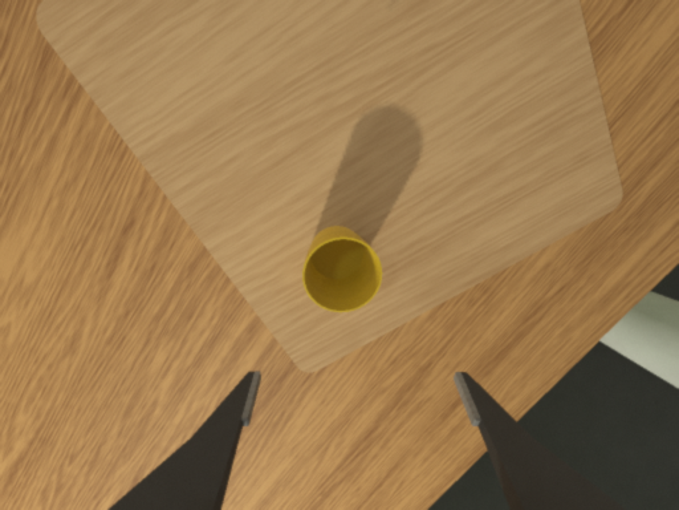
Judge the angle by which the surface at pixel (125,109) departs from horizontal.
0°

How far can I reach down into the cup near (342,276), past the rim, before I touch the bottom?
5 centimeters

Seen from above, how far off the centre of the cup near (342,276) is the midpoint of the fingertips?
2 centimeters

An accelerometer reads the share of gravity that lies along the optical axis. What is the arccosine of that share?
18°

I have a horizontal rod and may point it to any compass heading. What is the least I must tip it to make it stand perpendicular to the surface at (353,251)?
90°

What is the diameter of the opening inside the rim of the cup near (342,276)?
5 centimeters

